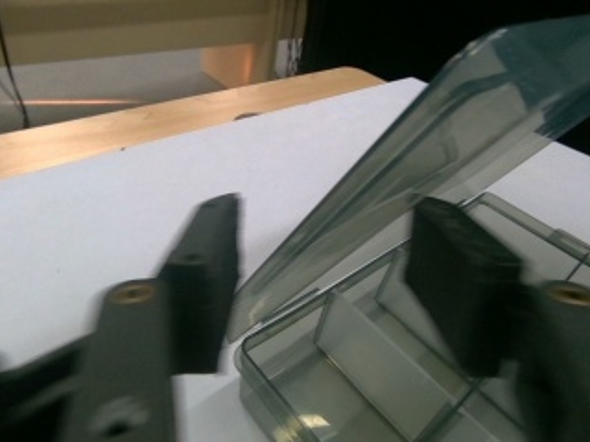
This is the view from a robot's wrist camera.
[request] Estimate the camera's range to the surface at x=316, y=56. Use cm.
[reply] About 144.0 cm from the camera.
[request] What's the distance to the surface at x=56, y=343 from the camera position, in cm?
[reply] Close to 17.9 cm.
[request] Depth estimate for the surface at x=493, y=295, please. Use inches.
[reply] Estimated at 2.8 in.
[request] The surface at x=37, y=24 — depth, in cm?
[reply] Around 117.4 cm.
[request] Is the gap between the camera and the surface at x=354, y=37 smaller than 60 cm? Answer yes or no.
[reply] no
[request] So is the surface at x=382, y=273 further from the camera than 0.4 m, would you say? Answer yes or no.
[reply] no
